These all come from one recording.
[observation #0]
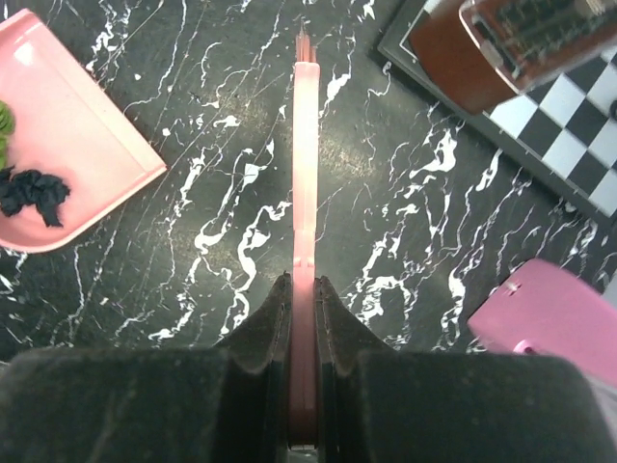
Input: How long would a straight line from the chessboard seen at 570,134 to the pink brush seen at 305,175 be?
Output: Roughly 34.6 cm
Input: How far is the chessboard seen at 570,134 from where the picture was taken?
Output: Roughly 36.3 cm
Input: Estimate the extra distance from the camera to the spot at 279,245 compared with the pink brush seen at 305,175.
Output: Roughly 22.2 cm
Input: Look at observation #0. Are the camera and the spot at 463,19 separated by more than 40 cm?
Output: No
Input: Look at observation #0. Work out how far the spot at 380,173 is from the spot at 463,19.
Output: Roughly 14.3 cm
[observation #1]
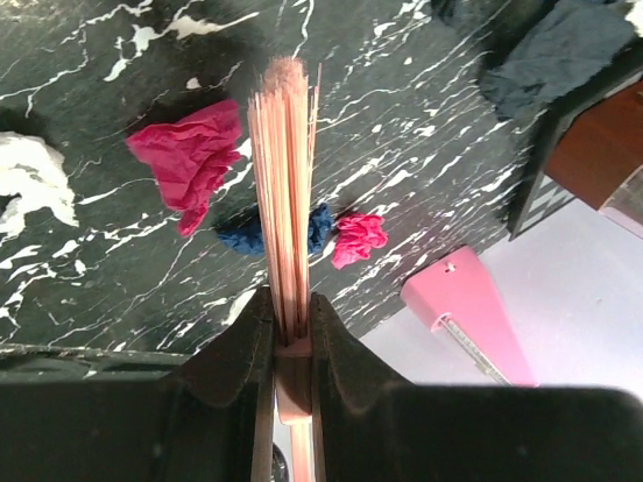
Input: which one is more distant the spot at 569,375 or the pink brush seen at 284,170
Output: The spot at 569,375
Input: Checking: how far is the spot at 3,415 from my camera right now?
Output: Roughly 3.1 cm
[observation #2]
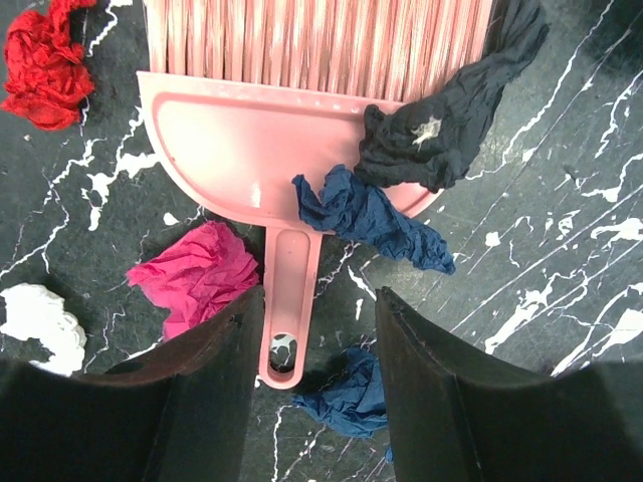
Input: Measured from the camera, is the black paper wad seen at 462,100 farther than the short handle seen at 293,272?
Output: No
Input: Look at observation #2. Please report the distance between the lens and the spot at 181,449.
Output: Roughly 6.3 cm
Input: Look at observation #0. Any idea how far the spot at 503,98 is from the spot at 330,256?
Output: Roughly 20.0 cm
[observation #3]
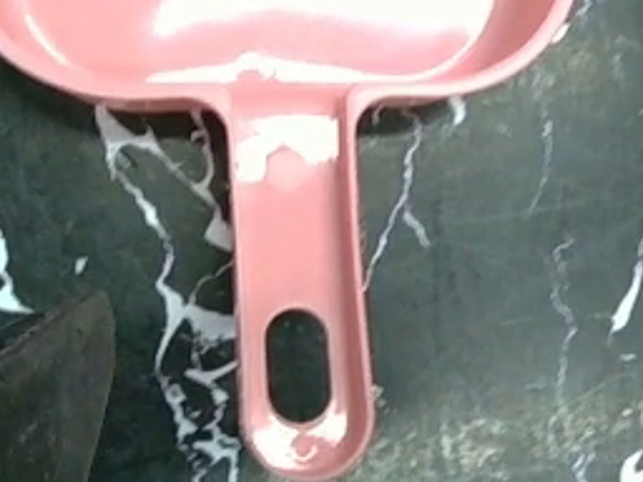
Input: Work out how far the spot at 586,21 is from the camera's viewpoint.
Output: Roughly 25.0 cm
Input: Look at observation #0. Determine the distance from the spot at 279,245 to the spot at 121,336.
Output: Roughly 17.3 cm
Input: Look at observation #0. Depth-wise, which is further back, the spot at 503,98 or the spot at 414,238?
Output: The spot at 414,238
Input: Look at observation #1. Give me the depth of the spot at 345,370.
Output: Roughly 8.1 cm
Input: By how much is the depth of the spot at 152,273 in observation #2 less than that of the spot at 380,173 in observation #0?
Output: 20.1 cm
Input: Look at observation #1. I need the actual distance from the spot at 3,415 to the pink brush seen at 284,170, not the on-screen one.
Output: Roughly 8.4 cm
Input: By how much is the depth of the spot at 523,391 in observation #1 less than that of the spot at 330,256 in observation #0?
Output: 33.9 cm
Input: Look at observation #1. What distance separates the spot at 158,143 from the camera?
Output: Roughly 19.5 cm
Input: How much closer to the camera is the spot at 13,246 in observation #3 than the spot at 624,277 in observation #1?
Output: 46.0 cm
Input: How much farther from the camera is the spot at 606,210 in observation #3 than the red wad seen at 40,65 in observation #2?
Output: 12.0 cm
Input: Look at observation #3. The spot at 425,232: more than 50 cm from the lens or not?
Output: No
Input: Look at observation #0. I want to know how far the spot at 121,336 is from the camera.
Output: Roughly 35.9 cm
